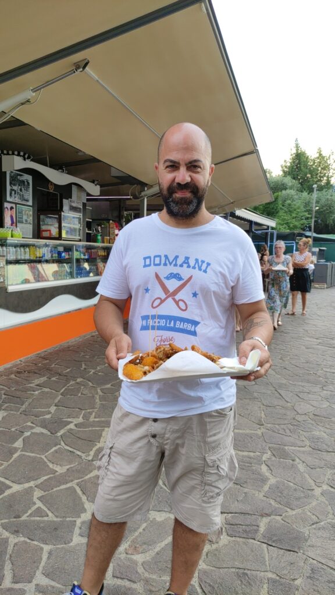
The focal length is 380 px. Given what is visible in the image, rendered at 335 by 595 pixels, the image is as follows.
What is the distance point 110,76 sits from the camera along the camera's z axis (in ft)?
13.6

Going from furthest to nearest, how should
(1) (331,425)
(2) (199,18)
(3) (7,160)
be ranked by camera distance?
(3) (7,160), (1) (331,425), (2) (199,18)

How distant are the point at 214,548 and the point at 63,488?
1.24 m

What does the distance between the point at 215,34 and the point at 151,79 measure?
88cm

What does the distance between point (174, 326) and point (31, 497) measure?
207 centimetres

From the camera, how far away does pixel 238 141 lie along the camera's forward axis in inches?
262

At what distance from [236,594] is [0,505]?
173 centimetres

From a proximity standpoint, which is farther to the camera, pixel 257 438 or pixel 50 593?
pixel 257 438

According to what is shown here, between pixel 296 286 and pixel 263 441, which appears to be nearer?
pixel 263 441

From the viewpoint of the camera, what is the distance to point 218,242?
176cm

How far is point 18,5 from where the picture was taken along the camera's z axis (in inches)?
114

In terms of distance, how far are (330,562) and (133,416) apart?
169 centimetres

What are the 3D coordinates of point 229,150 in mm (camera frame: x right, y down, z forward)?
(1137, -2696, 7051)

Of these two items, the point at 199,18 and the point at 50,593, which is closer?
the point at 50,593

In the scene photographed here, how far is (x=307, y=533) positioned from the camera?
8.55 ft

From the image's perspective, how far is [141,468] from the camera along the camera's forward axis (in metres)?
1.77

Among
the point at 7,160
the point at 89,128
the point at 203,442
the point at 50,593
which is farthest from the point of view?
the point at 7,160

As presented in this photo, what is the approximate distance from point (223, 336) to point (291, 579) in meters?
1.59

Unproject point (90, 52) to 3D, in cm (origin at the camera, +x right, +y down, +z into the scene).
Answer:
(-74, -236, 371)

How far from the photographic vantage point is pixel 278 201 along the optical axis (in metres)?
47.6

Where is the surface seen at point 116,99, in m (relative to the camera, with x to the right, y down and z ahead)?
(-0.62, -2.38, 4.61)

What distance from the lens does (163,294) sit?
5.75ft

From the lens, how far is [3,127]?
238 inches
